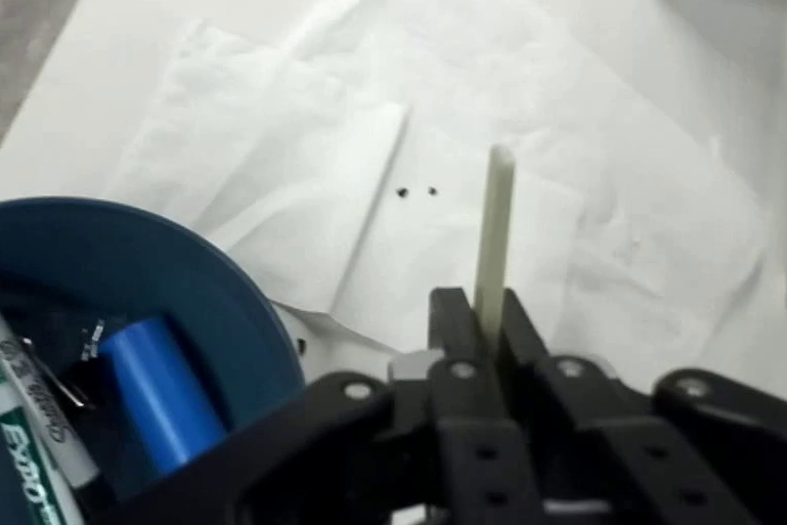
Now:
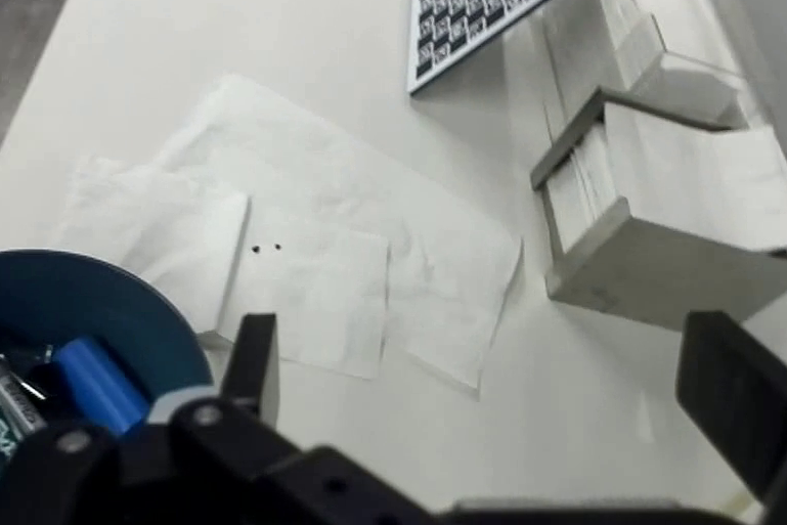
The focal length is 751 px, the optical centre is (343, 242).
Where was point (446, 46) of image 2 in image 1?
out of view
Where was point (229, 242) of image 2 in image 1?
[370, 176]
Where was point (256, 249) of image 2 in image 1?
[403, 192]
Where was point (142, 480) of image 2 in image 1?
on the gripper
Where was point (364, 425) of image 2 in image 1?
hidden
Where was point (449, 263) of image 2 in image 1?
[664, 242]
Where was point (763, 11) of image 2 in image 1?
out of view
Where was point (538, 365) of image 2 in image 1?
hidden
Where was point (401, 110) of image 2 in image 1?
out of view
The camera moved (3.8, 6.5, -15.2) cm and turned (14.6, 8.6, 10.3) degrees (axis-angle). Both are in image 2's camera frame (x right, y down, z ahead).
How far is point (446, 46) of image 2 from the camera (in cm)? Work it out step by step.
Same point in image 1: out of view, so can't triangulate
Depth by eye ≈ 67.0 cm
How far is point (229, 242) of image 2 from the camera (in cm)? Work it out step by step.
Same point in image 1: (370, 176)
Lens distortion: small
Corrected for the turn = (370, 176) rotated by (-14.6, -8.6, -10.3) degrees = (262, 375)
Disparity in y = 375 − 242 = 133 px
Pixels from centre = 375 − 242 = 133 px
Depth = (focal length × move down − pixels from centre × move ahead) ÷ disparity = (751 × 6.5 − 133 × (-15.2)) ÷ 133 = (4881.5 − (-2021.6)) ÷ 133 = 6903.1 ÷ 133 = 51.9 cm
